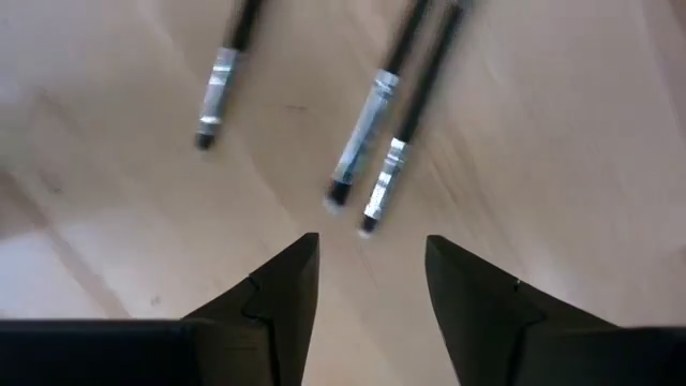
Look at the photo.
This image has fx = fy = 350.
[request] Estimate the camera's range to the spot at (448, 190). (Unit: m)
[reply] 0.127 m
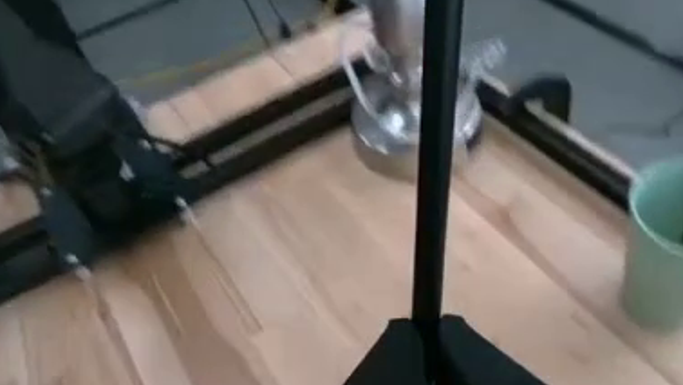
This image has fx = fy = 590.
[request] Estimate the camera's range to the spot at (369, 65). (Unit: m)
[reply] 0.605 m
